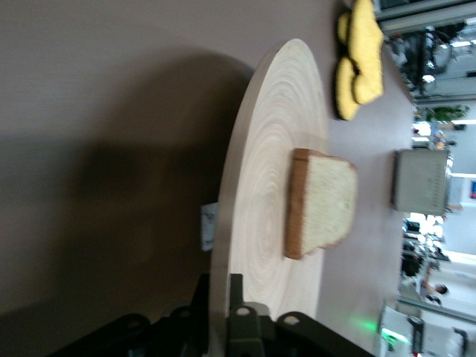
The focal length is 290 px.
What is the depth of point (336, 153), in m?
0.496
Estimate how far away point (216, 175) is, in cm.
23.5
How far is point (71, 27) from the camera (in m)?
0.136
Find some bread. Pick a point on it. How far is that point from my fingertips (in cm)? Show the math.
Where the fingertips would meet: at (222, 290), depth ≈ 16.4 cm
Bread: at (323, 190), depth ≈ 30.3 cm
Ahead = object depth − fingertip depth = 30.3 − 16.4 = 13.9 cm
Right of the fingertips ≈ 9.7 cm
Down from the fingertips ≈ -5.4 cm
Distance = √(ahead² + right² + down²) = √(13.9² + 9.7² + (-5.4)²) = 17.8 cm
